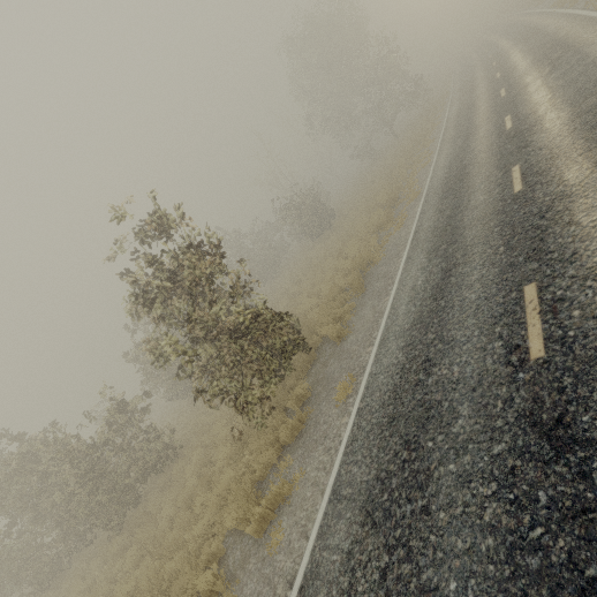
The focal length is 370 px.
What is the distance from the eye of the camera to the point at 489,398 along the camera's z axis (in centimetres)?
451

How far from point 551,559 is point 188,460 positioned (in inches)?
538

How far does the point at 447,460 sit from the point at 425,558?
1.07 meters

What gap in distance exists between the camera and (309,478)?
23.1ft

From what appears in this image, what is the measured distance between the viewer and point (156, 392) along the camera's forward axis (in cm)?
2574

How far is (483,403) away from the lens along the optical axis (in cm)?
452

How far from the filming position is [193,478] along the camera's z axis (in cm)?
1152

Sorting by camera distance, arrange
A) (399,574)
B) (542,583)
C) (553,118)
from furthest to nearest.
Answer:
(553,118) > (399,574) > (542,583)

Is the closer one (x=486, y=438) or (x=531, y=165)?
(x=486, y=438)

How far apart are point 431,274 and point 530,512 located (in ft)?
19.2

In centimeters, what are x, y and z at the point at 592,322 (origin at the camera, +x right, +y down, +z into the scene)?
(339, 27, 405)

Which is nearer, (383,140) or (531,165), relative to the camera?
(531,165)

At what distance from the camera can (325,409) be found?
8.52m

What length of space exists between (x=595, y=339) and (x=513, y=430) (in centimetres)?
135

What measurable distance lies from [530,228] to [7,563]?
72.4 ft

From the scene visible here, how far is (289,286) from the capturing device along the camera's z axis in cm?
2552

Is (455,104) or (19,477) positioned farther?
(455,104)

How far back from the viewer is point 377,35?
29.4 m

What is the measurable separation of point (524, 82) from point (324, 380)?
45.2 feet

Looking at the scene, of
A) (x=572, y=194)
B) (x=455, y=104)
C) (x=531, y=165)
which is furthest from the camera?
(x=455, y=104)

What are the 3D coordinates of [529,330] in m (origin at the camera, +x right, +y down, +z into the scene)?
(3.08, 0.42, 4.73)
